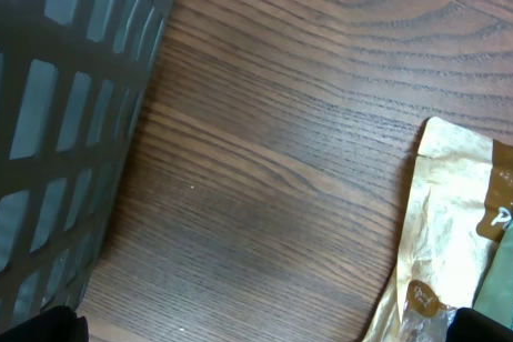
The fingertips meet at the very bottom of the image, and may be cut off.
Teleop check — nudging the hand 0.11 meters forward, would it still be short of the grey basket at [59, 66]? no
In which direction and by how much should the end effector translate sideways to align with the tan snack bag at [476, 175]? From here, 13.5 centimeters to the right.
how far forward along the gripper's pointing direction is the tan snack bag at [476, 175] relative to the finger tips The tan snack bag at [476, 175]: 13.1 centimeters.
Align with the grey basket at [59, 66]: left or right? Easy: left.
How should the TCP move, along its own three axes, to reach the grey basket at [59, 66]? You'd move 6.5 centimeters to the left, 6.0 centimeters up and 5.6 centimeters forward.
